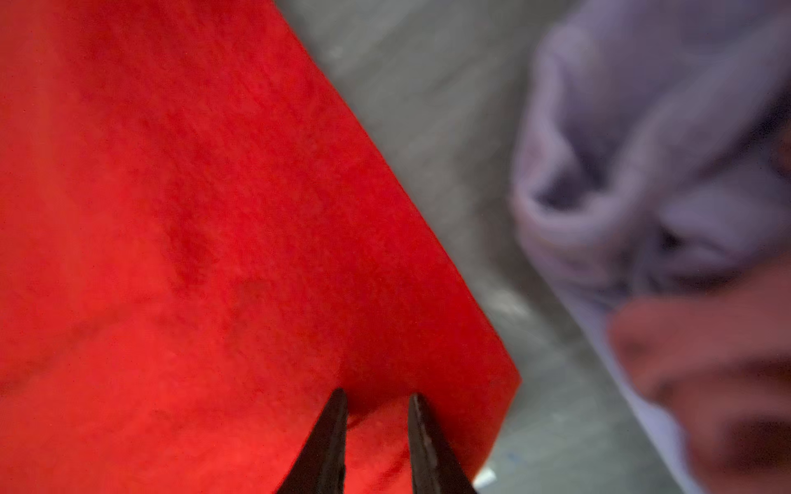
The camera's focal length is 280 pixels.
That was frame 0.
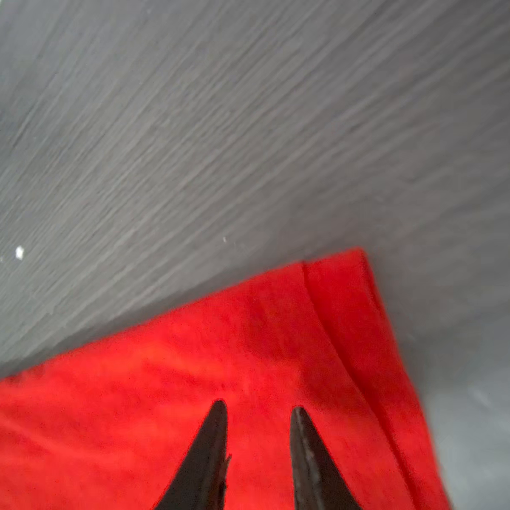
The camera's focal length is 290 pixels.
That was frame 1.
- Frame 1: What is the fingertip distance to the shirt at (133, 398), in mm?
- 79 mm
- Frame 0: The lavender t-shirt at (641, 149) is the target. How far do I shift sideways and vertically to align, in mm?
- right: 50 mm and up: 80 mm
